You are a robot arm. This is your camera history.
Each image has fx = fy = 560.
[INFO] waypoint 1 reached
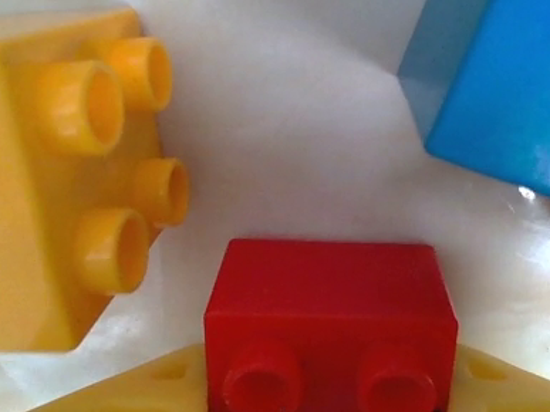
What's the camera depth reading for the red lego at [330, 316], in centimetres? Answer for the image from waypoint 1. 6.9
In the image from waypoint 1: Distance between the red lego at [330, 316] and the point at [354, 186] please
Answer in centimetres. 2.2
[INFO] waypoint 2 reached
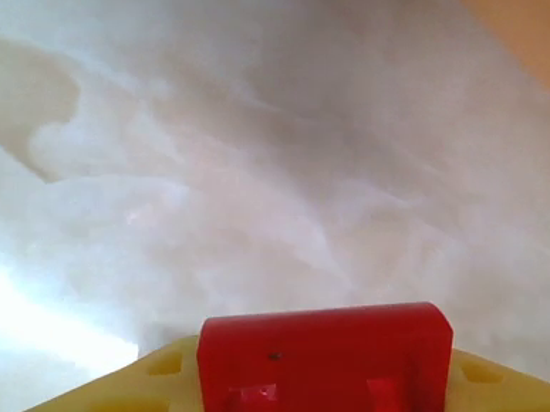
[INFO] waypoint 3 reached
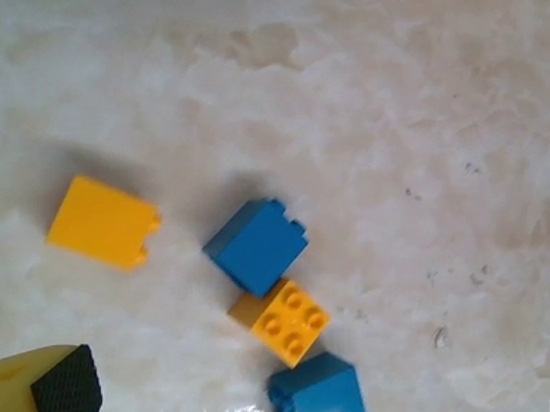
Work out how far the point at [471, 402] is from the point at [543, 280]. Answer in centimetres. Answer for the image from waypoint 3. 10.3
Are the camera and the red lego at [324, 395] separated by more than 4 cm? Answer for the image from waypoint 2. Yep.
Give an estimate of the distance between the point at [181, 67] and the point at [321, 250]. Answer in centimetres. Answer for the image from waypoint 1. 3.4
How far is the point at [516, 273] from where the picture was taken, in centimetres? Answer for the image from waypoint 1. 8.6
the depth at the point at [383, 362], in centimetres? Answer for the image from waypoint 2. 7.4
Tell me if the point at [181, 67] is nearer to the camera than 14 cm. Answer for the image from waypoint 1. Yep.
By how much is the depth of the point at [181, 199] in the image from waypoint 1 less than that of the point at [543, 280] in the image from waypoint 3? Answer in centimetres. 31.5
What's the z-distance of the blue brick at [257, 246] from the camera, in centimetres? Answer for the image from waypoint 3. 28.2
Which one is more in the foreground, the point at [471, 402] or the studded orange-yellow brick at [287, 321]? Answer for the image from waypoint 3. studded orange-yellow brick at [287, 321]
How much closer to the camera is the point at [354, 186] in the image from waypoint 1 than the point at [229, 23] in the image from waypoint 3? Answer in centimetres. 22.3
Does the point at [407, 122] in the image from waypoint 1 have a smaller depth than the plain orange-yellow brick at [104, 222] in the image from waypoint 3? Yep.
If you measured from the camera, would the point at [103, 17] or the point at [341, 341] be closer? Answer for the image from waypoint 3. point at [103, 17]
